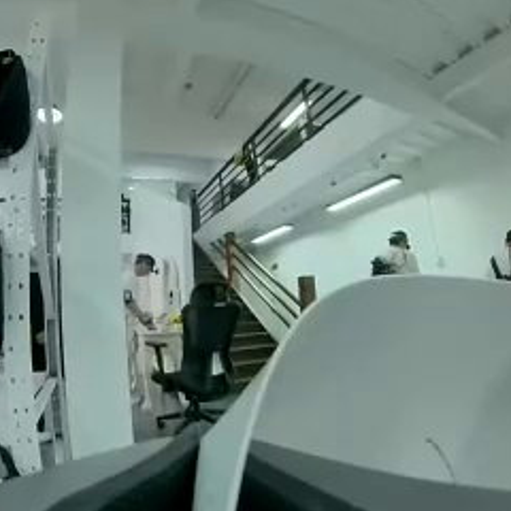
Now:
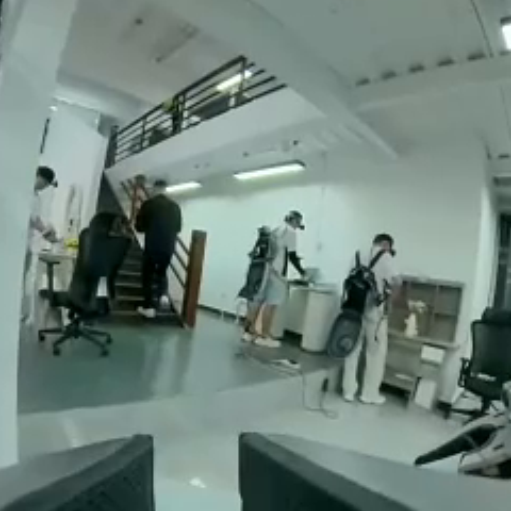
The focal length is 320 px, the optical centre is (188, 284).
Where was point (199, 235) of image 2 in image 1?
[305, 281]
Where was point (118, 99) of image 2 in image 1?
[189, 164]
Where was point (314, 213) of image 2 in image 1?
[424, 228]
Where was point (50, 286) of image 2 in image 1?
[160, 369]
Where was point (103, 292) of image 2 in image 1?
[218, 369]
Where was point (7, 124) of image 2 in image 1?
[79, 216]
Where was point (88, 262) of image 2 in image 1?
[197, 341]
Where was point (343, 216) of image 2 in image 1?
[458, 221]
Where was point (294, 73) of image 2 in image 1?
[366, 80]
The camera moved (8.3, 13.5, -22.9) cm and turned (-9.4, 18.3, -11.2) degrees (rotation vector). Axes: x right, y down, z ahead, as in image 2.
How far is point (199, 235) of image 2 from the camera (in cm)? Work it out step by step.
In image 1: (305, 281)
Lens distortion: small
Corrected for the turn = (305, 281) rotated by (9.4, -18.3, 11.2) degrees = (202, 242)
Shift in y = 242 - 235 = 7 px, too small to triangulate
Depth by eye ≈ 406.5 cm
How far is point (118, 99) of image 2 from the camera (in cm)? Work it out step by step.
In image 1: (189, 164)
Lens distortion: too large to triangulate
Depth by eye ≈ 638.5 cm
